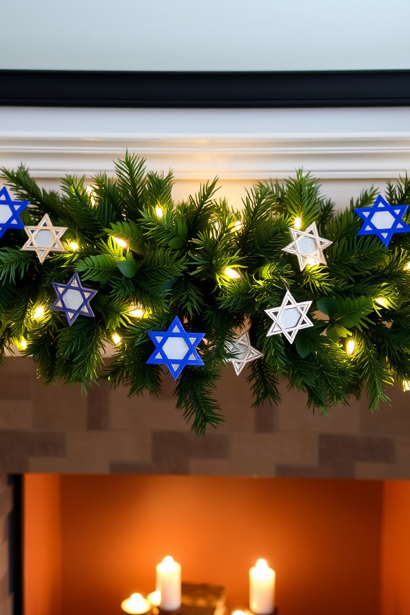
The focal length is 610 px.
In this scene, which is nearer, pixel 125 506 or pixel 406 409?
pixel 406 409

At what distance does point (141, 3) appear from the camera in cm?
96

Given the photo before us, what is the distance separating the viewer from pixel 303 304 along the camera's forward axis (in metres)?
0.72

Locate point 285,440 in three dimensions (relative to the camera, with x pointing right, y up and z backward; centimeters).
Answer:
(16, -26, -119)

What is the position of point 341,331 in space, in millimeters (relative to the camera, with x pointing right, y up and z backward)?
(168, -30, -754)

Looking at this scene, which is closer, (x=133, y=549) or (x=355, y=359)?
(x=355, y=359)

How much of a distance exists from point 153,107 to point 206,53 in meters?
0.12

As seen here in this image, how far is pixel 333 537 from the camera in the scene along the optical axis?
158cm

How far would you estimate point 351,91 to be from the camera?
970mm

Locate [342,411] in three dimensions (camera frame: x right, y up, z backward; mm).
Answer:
(264, -199, -1173)

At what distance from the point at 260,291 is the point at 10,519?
866mm

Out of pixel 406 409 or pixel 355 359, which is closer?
pixel 355 359

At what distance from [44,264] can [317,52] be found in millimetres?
552

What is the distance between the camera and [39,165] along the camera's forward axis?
0.96 metres

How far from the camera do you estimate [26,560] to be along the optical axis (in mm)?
1314

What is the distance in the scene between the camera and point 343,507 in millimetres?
1580

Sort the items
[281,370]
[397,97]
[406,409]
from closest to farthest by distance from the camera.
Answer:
[281,370] < [397,97] < [406,409]

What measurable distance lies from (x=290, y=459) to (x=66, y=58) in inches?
32.5

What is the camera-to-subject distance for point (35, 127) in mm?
974

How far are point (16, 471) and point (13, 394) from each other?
0.52ft

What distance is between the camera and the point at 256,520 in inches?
62.3

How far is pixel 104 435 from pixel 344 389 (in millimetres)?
567

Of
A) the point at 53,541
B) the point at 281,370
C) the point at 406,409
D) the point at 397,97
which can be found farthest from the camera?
the point at 53,541
